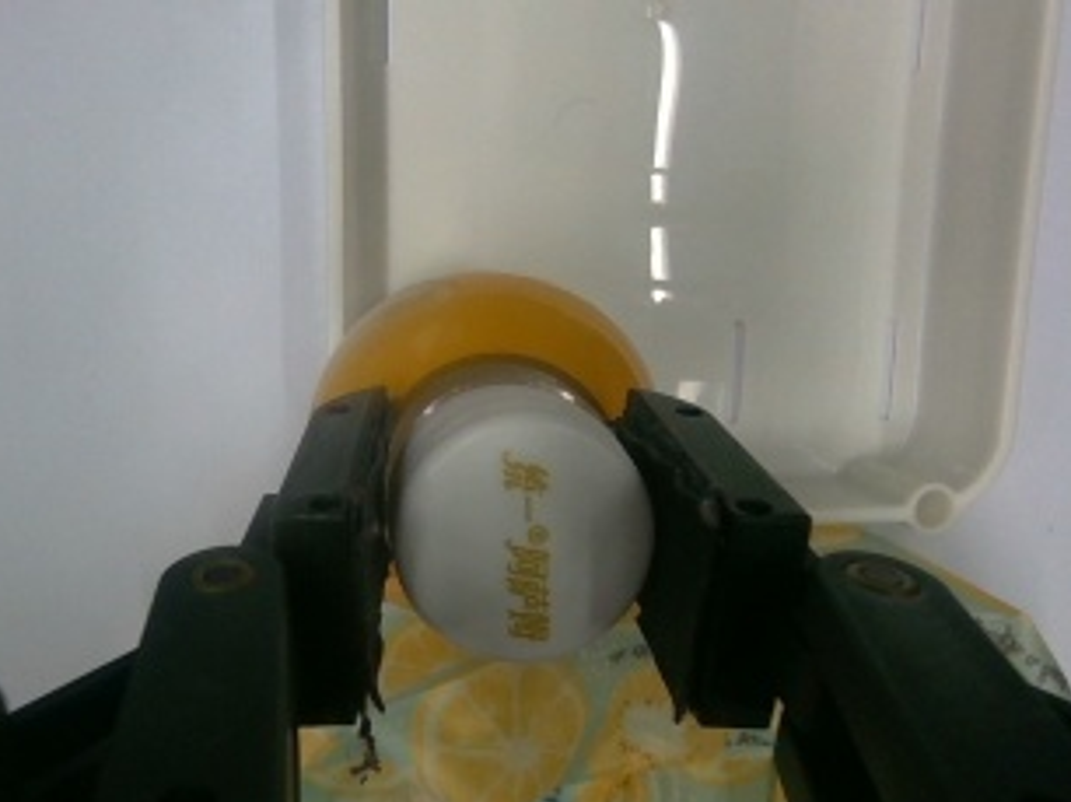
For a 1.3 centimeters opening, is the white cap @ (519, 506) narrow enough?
Nope.

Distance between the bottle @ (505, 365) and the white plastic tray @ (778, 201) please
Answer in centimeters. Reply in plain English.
Best guess: 18.0 centimeters.

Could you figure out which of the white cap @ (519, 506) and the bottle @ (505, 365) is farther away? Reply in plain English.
The bottle is further.

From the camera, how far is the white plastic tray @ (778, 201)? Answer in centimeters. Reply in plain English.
24.9 centimeters from the camera.

